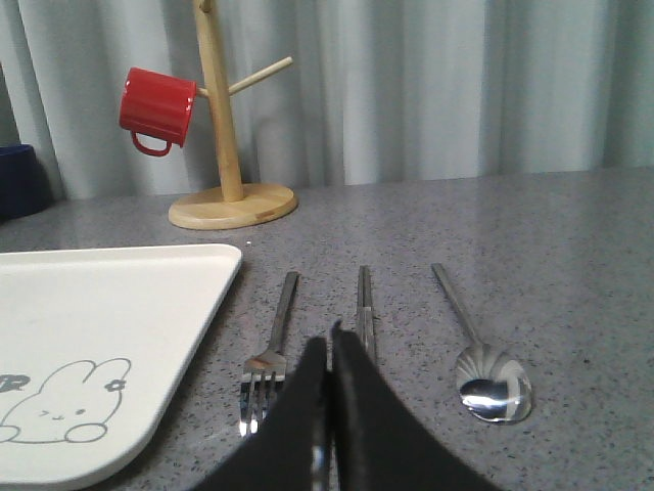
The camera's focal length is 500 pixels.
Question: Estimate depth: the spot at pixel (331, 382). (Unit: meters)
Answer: That's 0.092 meters.

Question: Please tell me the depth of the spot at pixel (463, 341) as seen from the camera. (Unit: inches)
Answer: Around 12.2 inches.

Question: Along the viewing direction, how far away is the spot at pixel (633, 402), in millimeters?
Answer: It's 249 millimeters away.

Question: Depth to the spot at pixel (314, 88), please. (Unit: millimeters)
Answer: About 632 millimeters from the camera.

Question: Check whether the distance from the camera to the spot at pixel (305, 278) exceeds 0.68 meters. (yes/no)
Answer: no

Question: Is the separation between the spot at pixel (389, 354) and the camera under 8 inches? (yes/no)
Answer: no

